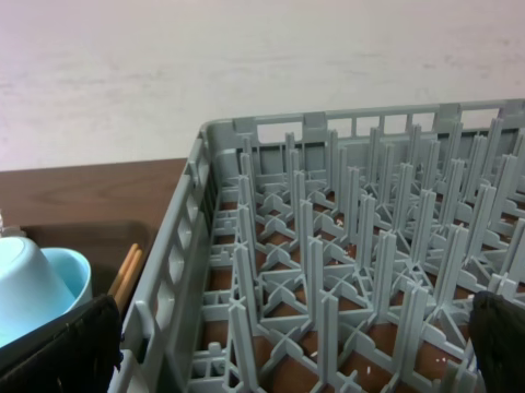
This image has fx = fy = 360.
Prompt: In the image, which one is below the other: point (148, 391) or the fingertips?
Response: In the image, point (148, 391) is below the fingertips.

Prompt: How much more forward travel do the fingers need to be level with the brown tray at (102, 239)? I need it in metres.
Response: Something like 0.282 m.

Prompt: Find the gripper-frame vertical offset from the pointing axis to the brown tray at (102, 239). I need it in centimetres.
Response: It's 14.9 cm down in the gripper's frame.

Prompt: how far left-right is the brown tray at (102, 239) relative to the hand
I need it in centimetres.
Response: My estimate is 22.0 cm to the left.

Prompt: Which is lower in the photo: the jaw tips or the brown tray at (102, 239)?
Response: In the photo, the jaw tips appear lower than the brown tray at (102, 239).

